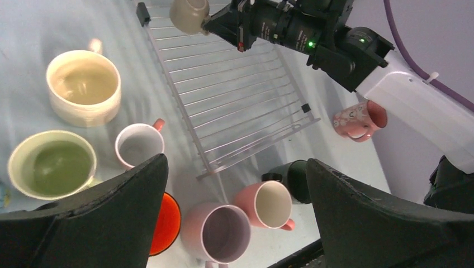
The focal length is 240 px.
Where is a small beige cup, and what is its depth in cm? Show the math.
Position in the image: (86, 115)
Edge pixels: (67, 51), (101, 124)
Apparent size = √((101 - 67)² + (124 - 51)²) = 81 px
True size ≈ 11.7 cm
Depth = focal length × true size / apparent size = 240 × 11.7 / 81 = 34.7 cm
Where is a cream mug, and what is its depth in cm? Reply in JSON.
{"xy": [51, 167], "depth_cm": 35.9}
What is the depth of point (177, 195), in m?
0.44
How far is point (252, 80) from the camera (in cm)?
61.4
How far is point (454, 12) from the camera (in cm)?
62.4
